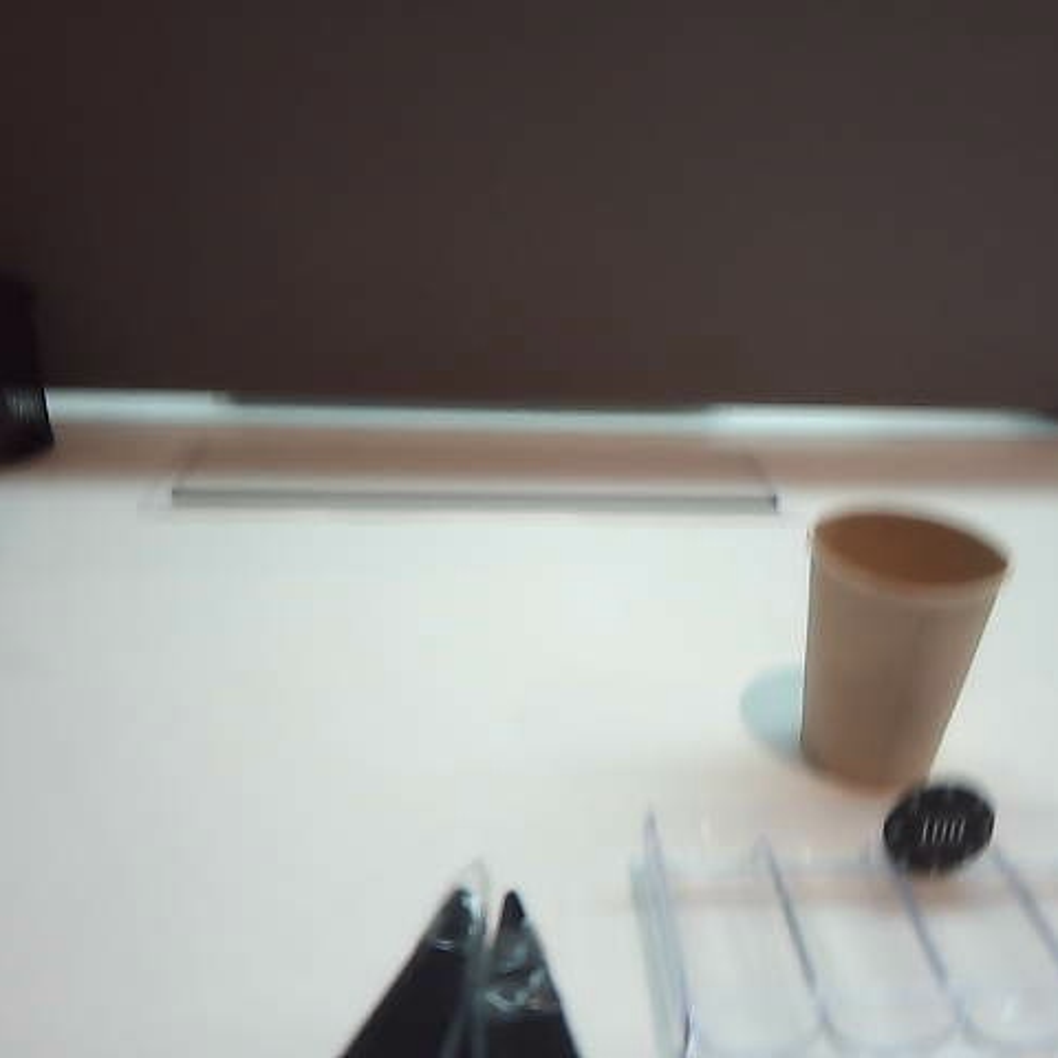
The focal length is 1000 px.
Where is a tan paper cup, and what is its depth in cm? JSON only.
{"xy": [920, 622], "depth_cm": 34.7}
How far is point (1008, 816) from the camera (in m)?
0.383
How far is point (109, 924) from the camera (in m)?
0.315
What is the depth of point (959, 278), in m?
0.699
